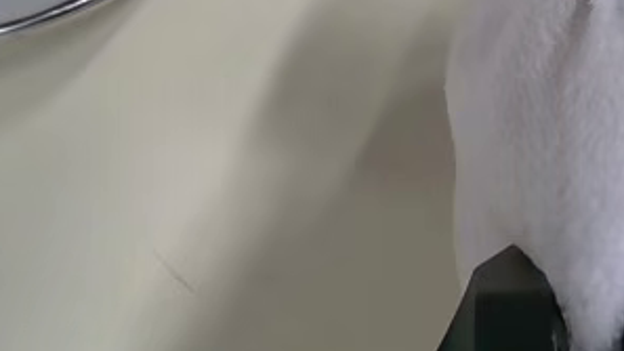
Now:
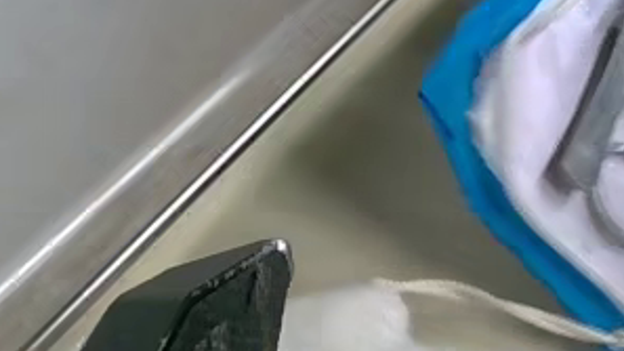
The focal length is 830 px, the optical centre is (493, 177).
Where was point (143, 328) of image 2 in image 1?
on the gripper
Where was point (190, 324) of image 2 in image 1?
on the gripper
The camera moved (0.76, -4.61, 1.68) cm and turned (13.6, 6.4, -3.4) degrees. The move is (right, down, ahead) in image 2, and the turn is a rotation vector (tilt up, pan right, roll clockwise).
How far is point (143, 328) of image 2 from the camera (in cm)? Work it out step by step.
In image 1: it moves with the camera, so can't triangulate
Depth ≈ 7.0 cm
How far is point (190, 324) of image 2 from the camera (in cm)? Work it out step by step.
In image 1: it moves with the camera, so can't triangulate
Depth ≈ 7.2 cm
